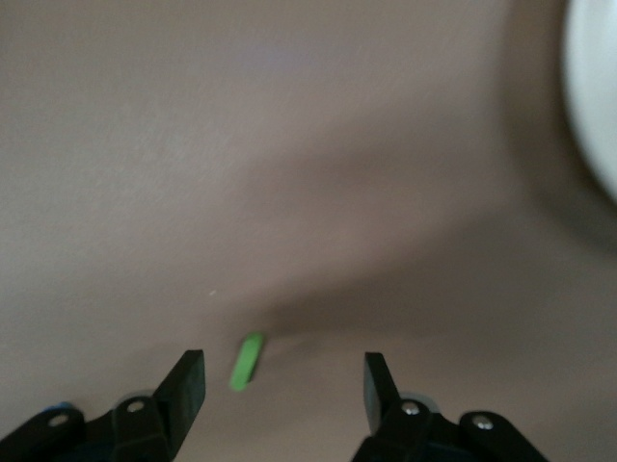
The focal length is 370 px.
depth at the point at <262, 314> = 0.199 metres.
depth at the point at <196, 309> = 0.200 metres.
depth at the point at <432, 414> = 0.111 metres.
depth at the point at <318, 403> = 0.209 metres.
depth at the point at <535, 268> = 0.189 metres.
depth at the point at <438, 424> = 0.110 metres.
